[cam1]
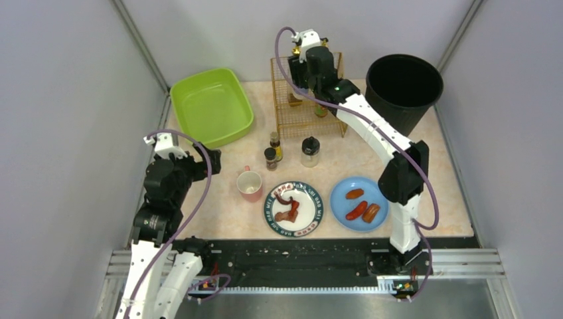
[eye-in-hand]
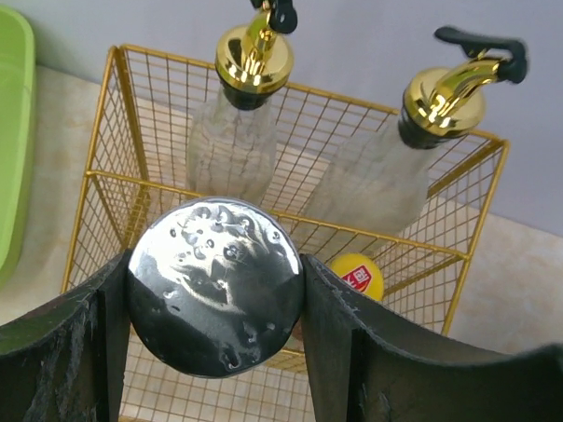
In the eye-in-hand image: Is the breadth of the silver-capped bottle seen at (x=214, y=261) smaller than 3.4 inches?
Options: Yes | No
Yes
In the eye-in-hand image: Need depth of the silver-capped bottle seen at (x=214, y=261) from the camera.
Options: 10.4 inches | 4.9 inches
4.9 inches
